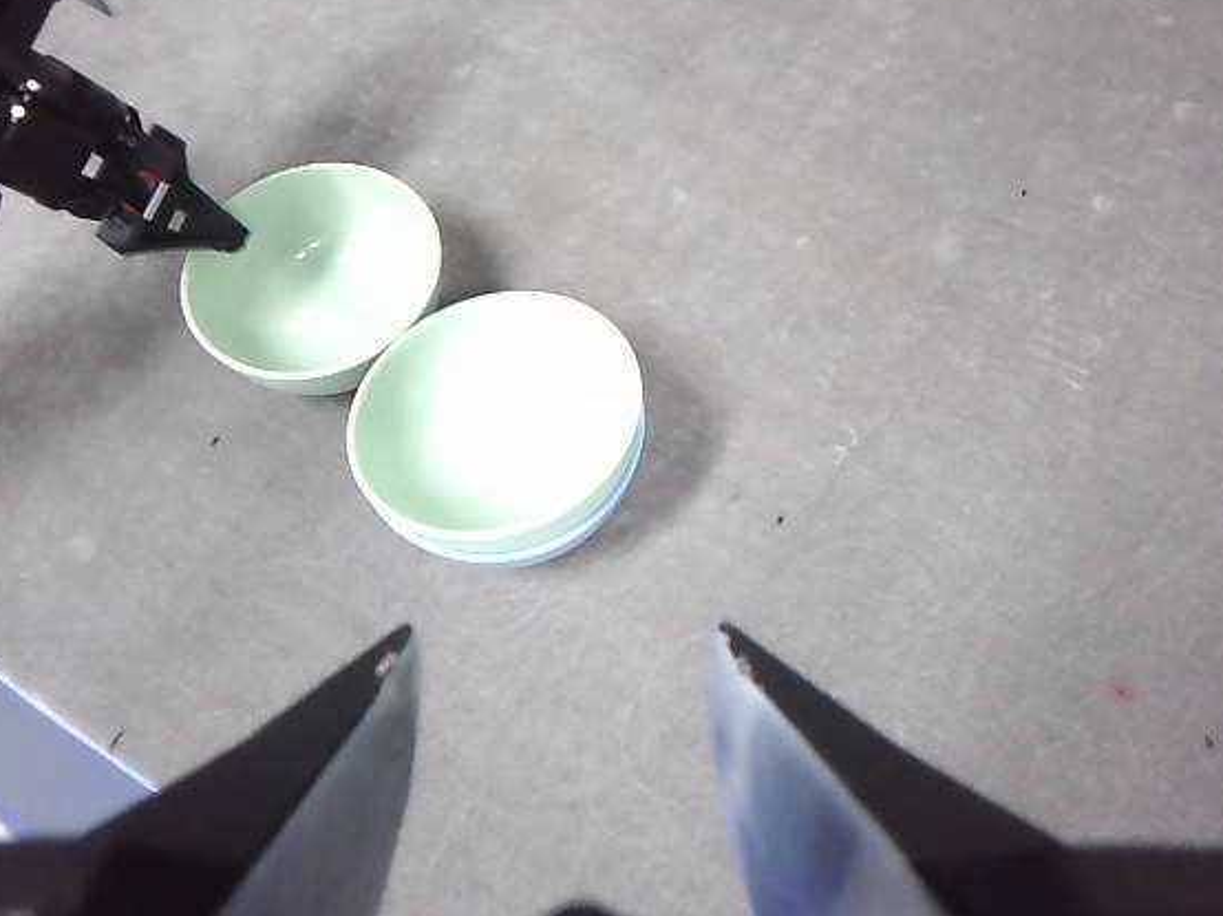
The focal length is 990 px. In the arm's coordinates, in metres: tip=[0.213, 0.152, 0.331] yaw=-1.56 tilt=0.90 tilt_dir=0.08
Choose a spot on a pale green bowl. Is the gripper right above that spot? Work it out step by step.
Pale green bowl: pixel (493, 422)
Going straight down, the gripper lands at: (620, 914)
Offset right in the picture ≈ -0.061 m
Offset up in the picture ≈ 0.233 m
Picture right, in the arm's axes = (cos(yaw), sin(yaw)) = (cos(-1.56), sin(-1.56)) = (0.011, -1.000)
Picture up, in the arm's axes = (-sin(yaw), cos(yaw)) = (1.000, 0.011)
Move = offset right * picture right + offset up * picture up = -0.061 * (0.011, -1.000) + 0.233 * (1.000, 0.011) = (0.232, 0.064) m
New position = tip + move = (0.213, 0.152) + (0.232, 0.064) = (0.445, 0.216) m
Distance to move = sqrt(0.232^2 + 0.064^2) = 0.241 m
Lined up (within 0.02 m)? 0.241 >= 0.02, so no
